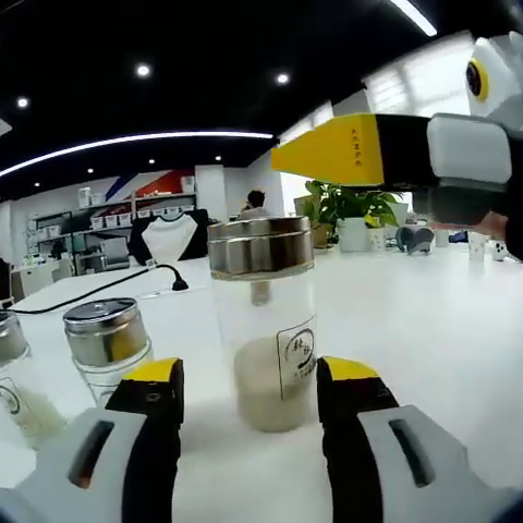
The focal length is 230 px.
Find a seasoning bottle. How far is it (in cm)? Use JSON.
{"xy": [260, 258], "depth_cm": 9.6}
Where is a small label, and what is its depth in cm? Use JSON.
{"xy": [296, 340], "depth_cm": 10.2}
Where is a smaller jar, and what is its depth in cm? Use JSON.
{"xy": [108, 338], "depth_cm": 8.1}
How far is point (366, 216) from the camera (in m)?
0.728
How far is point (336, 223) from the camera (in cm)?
82.8
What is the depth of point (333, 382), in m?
0.080
